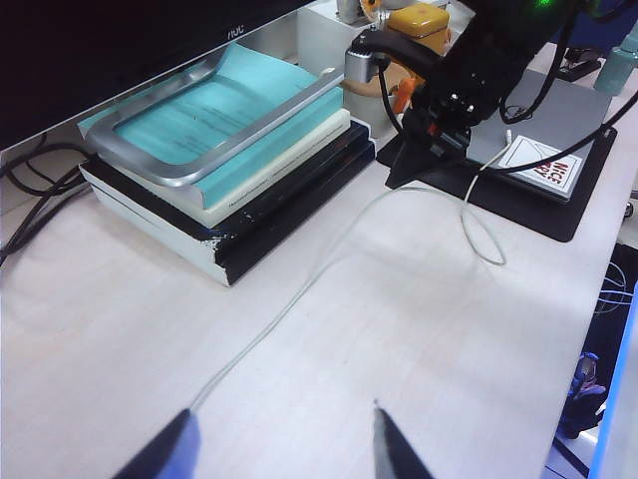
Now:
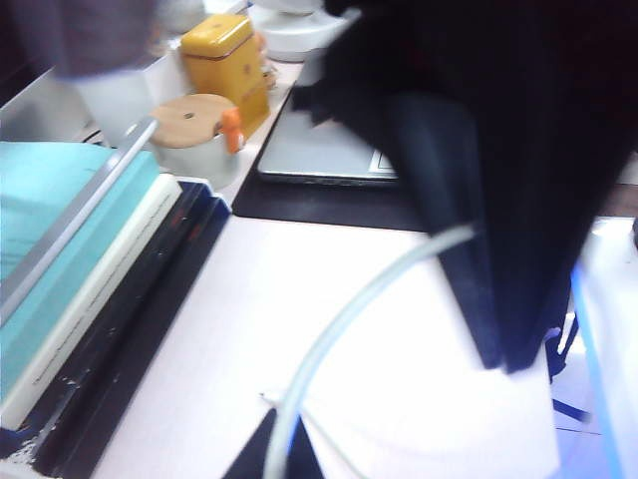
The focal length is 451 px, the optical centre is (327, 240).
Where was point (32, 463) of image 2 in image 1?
[215, 250]
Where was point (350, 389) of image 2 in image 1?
[424, 303]
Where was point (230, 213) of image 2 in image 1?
[375, 157]
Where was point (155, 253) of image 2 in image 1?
[320, 161]
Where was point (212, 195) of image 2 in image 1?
[369, 138]
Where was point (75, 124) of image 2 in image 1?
[280, 53]
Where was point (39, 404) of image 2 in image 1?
[227, 220]
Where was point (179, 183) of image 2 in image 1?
[350, 120]
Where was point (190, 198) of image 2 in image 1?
[354, 134]
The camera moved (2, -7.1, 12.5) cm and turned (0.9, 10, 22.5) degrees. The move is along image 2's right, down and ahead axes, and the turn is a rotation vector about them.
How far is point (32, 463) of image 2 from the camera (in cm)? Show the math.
Same point in image 1: (215, 250)
Lens distortion: small
Without the rotation = (215, 250) rotated by (-0.9, -10, -22.5) degrees = (144, 318)
Disparity in y = 318 - 463 = -145 px
Pixels from centre = 318 - 240 = 78 px
Depth = (focal length * move down - pixels from centre * move ahead) / disparity = (451 * (-7.1) - 78 * 12.5) / (-145) = (-3202.1 - 975) / (-145) = -4177.1 / (-145) = 28.8 cm
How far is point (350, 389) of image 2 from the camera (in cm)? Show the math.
Same point in image 1: (424, 303)
Lens distortion: small
Without the rotation = (424, 303) rotated by (-0.9, -10, -22.5) degrees = (363, 282)
Disparity in y = 282 - 389 = -107 px
Pixels from centre = 282 - 240 = 42 px
Depth = (focal length * move down - pixels from centre * move ahead) / disparity = (451 * (-7.1) - 42 * 12.5) / (-107) = (-3202.1 - 525) / (-107) = -3727.1 / (-107) = 34.8 cm
